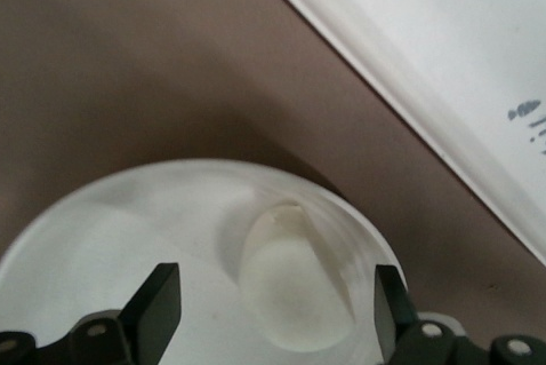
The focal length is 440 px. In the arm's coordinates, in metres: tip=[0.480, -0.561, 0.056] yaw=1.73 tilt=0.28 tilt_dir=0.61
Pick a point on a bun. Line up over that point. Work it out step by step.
Bun: pixel (274, 299)
Spot straight below the gripper: (269, 234)
Gap right in the picture ≈ 0.000 m
Gap up in the picture ≈ -0.028 m
Picture right, in the arm's axes = (cos(yaw), sin(yaw)) = (cos(1.73), sin(1.73)) = (-0.159, 0.987)
Picture up, in the arm's axes = (-sin(yaw), cos(yaw)) = (-0.987, -0.159)
Move = gap right · picture right + gap up · picture up = 0.000 · (-0.159, 0.987) + (-0.028) · (-0.987, -0.159) = (0.028, 0.004) m
Target = tip + move = (0.480, -0.561) + (0.028, 0.004) = (0.508, -0.557) m
Length of the move = √(0.028² + 0.004²) = 0.028 m
Already lined up (within 0.02 m)? 0.028 ≥ 0.02, so no
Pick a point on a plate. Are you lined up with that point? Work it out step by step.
Plate: pixel (106, 252)
Spot straight below the gripper: (269, 234)
Gap right in the picture ≈ -0.077 m
Gap up in the picture ≈ -0.008 m
Picture right, in the arm's axes = (cos(yaw), sin(yaw)) = (cos(1.73), sin(1.73)) = (-0.159, 0.987)
Picture up, in the arm's axes = (-sin(yaw), cos(yaw)) = (-0.987, -0.159)
Move = gap right · picture right + gap up · picture up = -0.077 · (-0.159, 0.987) + (-0.008) · (-0.987, -0.159) = (0.020, -0.075) m
Target = tip + move = (0.480, -0.561) + (0.020, -0.075) = (0.500, -0.636) m
Length of the move = √(0.020² + (-0.075)²) = 0.078 m
Lined up (within 0.02 m)? 0.078 ≥ 0.02, so no
